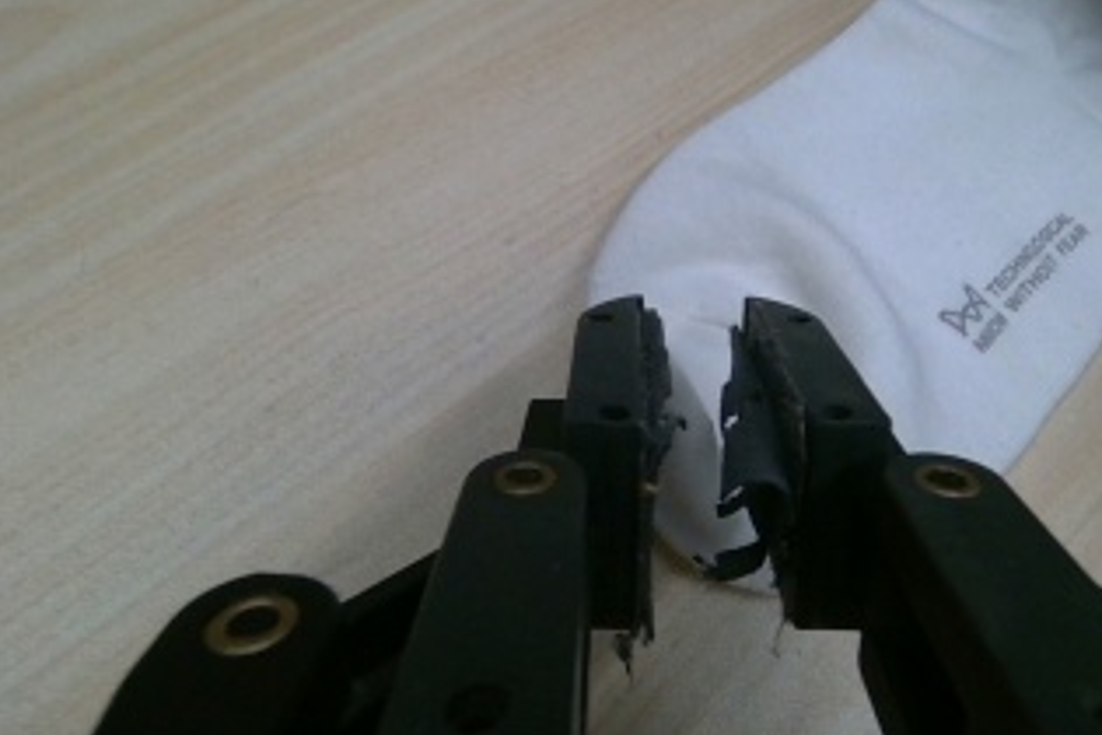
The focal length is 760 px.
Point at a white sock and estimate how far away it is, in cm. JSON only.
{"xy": [946, 194], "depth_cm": 15.3}
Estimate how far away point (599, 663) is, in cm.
10.5
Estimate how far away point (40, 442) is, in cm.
10.5
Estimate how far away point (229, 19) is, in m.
0.144
